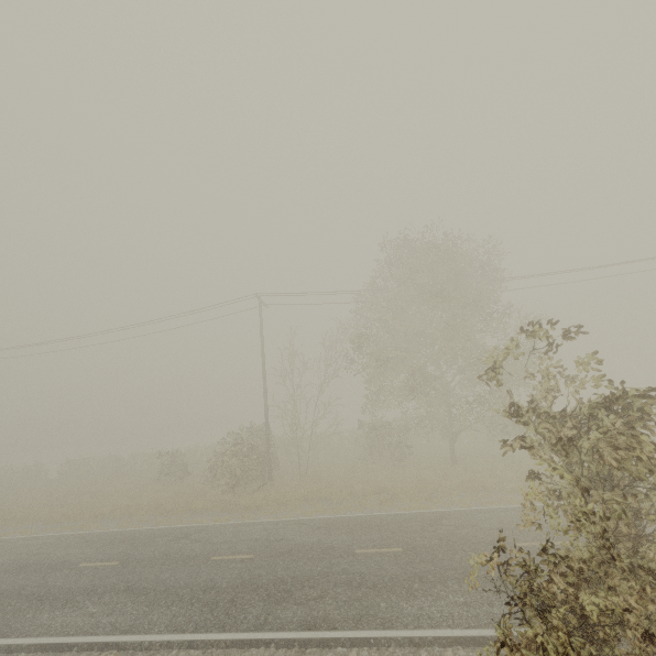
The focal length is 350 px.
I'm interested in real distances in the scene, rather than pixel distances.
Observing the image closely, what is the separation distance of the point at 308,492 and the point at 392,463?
7099 mm

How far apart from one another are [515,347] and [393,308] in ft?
55.5

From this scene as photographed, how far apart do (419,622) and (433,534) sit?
4461 mm

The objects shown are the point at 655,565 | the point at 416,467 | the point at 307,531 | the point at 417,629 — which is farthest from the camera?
the point at 416,467

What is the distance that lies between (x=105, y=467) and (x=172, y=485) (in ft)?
45.0

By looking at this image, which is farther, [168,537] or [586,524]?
[168,537]

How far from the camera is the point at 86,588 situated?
1104 centimetres

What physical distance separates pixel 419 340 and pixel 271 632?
17.5 metres

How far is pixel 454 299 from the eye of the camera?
18.6 metres

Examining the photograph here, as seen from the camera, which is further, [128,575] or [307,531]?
[307,531]

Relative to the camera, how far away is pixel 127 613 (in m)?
9.58

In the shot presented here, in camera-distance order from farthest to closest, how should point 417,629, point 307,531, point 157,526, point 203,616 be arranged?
1. point 157,526
2. point 307,531
3. point 203,616
4. point 417,629

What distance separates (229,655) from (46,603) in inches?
263

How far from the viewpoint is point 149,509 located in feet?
62.6

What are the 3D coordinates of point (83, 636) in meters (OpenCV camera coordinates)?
(-6.14, 7.75, 8.87)

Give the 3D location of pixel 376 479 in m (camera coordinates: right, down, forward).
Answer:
(2.77, 8.58, 20.09)

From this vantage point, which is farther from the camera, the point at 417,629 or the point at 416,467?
the point at 416,467

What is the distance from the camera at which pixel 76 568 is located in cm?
1246

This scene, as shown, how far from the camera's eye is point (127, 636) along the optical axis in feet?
28.5

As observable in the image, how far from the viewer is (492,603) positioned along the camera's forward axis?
27.9 ft

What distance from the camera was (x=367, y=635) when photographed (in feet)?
26.1
